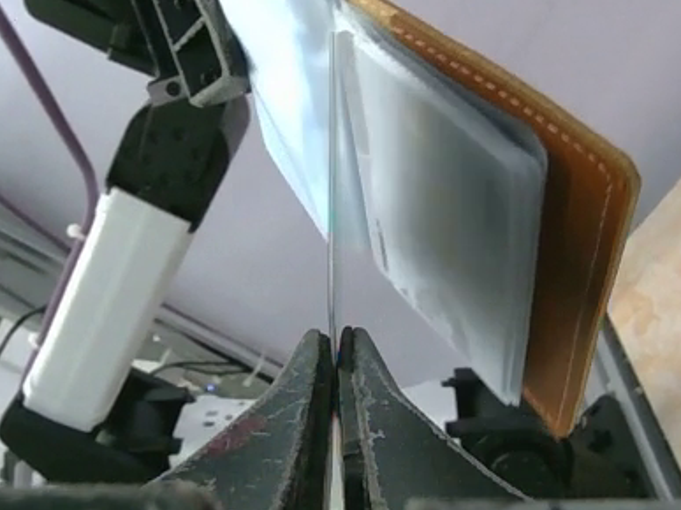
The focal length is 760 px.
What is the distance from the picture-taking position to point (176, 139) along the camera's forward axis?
0.41 meters

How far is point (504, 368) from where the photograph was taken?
184 mm

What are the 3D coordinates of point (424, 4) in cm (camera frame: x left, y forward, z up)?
(-7.8, 69.4, 23.1)

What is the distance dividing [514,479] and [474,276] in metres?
0.36

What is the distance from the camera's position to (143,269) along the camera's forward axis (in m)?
0.45

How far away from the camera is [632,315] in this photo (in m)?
0.66

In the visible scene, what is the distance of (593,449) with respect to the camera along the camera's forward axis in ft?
1.94

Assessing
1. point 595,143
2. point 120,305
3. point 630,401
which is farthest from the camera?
point 630,401

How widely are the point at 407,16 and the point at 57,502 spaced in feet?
0.42

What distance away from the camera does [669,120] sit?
0.73 m

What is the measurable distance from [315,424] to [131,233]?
14.12 inches

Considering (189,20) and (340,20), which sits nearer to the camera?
(340,20)

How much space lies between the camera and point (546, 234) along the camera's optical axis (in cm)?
14.5

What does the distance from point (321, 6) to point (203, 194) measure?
27.2 centimetres

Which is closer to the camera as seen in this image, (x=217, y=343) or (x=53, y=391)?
(x=53, y=391)

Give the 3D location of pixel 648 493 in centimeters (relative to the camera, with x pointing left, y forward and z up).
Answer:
(-21.6, 53.0, -16.7)

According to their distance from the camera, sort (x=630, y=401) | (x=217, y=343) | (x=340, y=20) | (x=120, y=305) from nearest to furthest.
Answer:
1. (x=340, y=20)
2. (x=120, y=305)
3. (x=630, y=401)
4. (x=217, y=343)

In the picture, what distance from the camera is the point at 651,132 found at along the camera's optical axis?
73.7 centimetres

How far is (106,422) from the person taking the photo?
0.52 m

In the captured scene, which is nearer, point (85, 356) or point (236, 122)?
point (236, 122)

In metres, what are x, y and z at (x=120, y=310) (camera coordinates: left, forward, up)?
(0.133, 0.465, -0.033)

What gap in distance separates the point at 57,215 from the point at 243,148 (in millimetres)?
220

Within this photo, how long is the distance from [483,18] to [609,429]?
0.38 m
